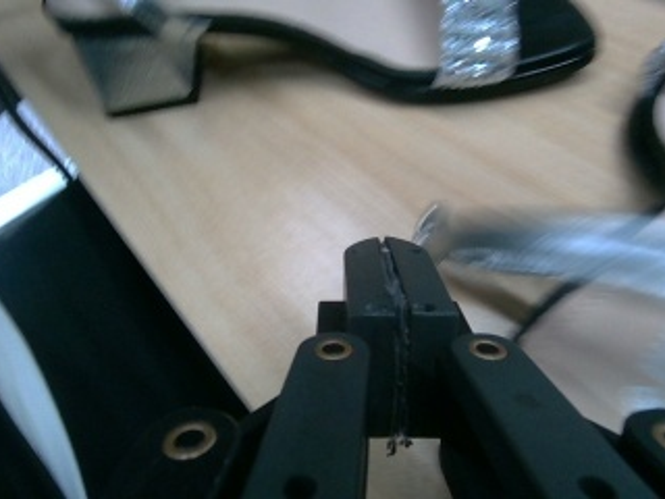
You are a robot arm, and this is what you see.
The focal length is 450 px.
Of the surface at <90, 204> and the surface at <537, 327>, the one farther from the camera is the surface at <90, 204>.
The segment joining the surface at <306, 53> and the surface at <90, 204> has a length of 0.130 m.
Depth-wise, of the surface at <158, 163> and the surface at <196, 346>, the nearer is the surface at <196, 346>.
In this image, the depth of the surface at <306, 53> is roughly 0.238 m.
The estimated depth of the surface at <433, 304> from the camera is 0.078 m.
